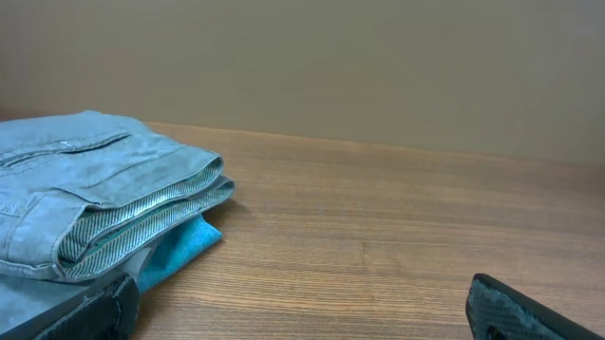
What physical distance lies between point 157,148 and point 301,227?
0.18 metres

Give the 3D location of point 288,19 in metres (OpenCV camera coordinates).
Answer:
(-0.021, -0.231, 0.526)

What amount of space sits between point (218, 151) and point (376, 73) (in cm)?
28.9

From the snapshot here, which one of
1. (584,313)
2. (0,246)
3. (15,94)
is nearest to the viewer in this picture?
(0,246)

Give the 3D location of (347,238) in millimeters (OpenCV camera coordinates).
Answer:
(52, 78, 392)

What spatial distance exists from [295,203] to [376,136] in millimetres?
259

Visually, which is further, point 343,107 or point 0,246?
point 343,107

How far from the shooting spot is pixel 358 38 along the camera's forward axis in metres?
0.54

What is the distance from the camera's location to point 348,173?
525 mm

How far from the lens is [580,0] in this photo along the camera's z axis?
513 mm

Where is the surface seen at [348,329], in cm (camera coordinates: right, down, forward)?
(3.9, 13.5, 28.7)

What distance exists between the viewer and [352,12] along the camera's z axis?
52.1cm

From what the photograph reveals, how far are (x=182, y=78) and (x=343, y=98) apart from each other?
27.4 cm

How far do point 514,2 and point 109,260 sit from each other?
0.62 metres

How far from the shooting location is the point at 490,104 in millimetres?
598

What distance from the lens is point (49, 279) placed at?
223mm

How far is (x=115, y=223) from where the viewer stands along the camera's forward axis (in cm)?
25.8

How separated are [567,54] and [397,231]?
44.1 centimetres

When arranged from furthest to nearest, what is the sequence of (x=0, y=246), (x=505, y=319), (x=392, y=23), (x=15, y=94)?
(x=15, y=94)
(x=392, y=23)
(x=0, y=246)
(x=505, y=319)

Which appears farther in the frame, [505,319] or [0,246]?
[0,246]

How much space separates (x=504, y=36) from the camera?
54.0 cm

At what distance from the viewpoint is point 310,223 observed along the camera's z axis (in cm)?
40.8

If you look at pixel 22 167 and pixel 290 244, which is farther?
pixel 290 244
